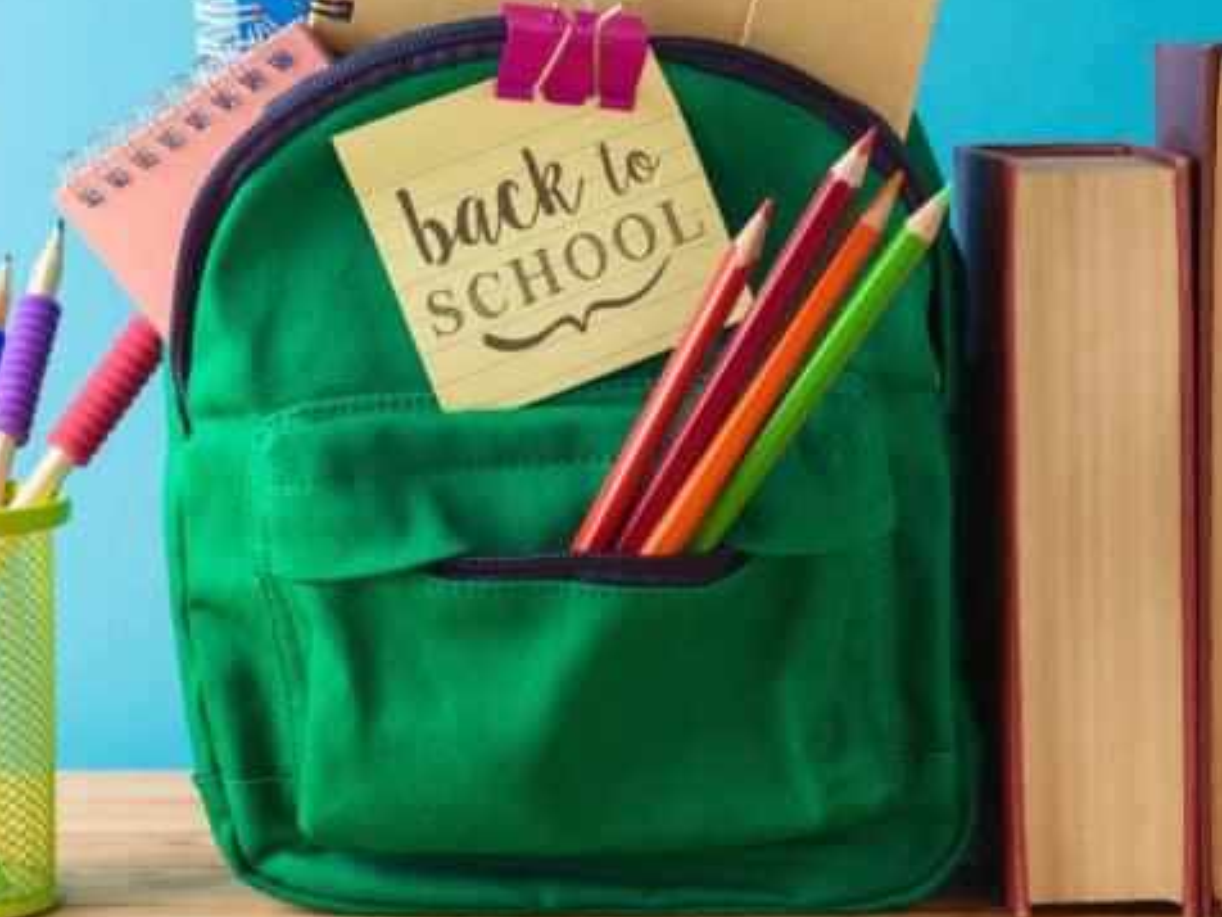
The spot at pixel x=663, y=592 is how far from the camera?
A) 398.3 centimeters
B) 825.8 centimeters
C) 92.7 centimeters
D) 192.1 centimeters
C) 92.7 centimeters
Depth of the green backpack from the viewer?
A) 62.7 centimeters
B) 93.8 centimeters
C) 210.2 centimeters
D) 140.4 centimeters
B) 93.8 centimeters
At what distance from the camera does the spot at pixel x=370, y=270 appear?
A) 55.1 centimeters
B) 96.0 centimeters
B) 96.0 centimeters
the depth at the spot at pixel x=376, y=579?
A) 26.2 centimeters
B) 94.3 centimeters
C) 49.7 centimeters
B) 94.3 centimeters
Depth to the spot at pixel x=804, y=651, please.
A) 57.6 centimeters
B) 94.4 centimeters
B) 94.4 centimeters
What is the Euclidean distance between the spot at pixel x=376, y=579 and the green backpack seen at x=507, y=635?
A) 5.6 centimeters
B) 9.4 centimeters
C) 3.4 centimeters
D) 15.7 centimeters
C) 3.4 centimeters
